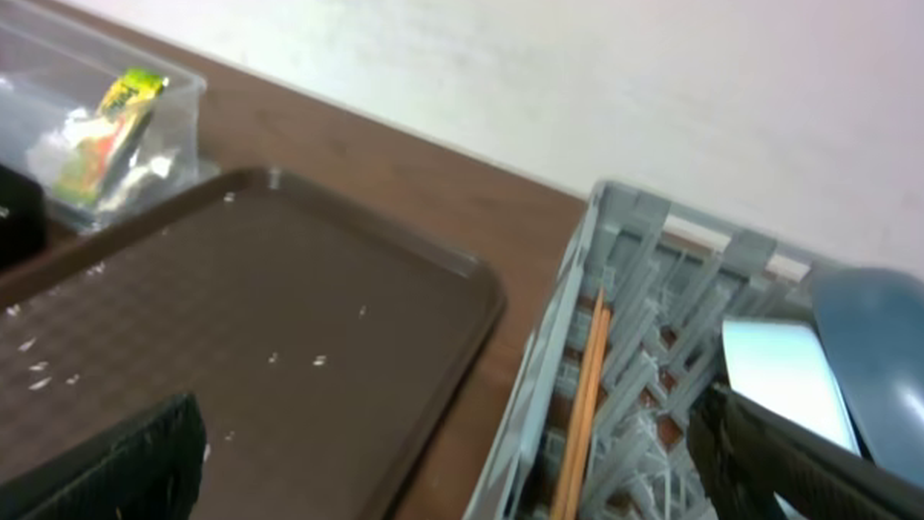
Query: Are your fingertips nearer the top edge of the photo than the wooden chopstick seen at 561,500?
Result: Yes.
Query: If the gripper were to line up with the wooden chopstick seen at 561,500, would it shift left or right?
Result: Right, I think.
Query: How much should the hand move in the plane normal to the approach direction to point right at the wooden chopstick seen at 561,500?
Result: It's 2.8 in to the right and 7.2 in down in the gripper's frame.
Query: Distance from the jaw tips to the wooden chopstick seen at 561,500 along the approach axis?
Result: The wooden chopstick seen at 561,500: 5.2 in.
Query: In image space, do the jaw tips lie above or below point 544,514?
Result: In the 2D image, the jaw tips are above point 544,514.
